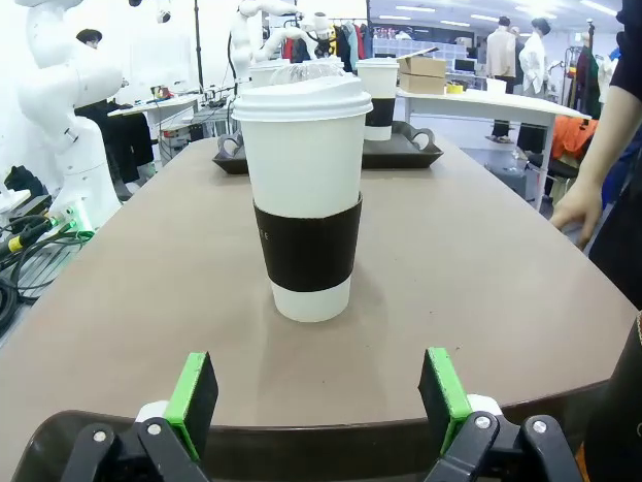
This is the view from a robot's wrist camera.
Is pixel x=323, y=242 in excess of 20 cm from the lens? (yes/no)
yes
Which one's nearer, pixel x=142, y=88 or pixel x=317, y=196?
pixel x=317, y=196
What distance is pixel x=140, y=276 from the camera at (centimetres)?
34.4
